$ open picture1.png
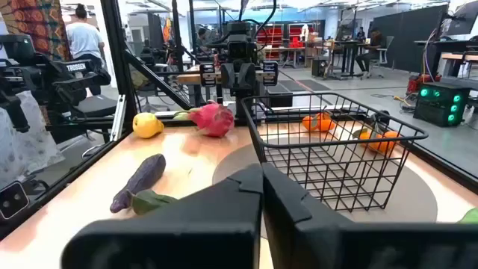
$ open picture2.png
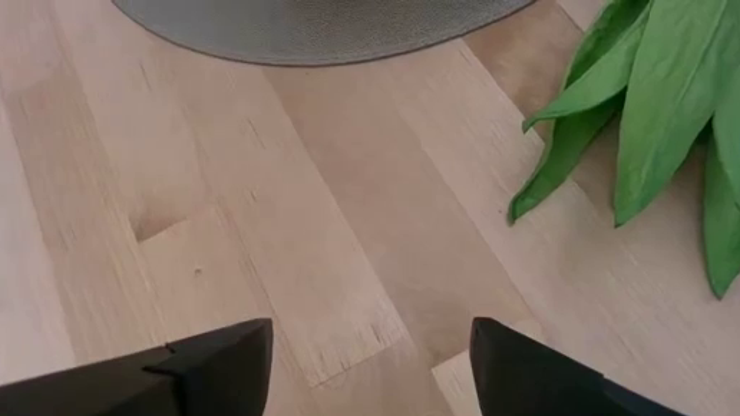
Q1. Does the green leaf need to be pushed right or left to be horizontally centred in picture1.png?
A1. Right

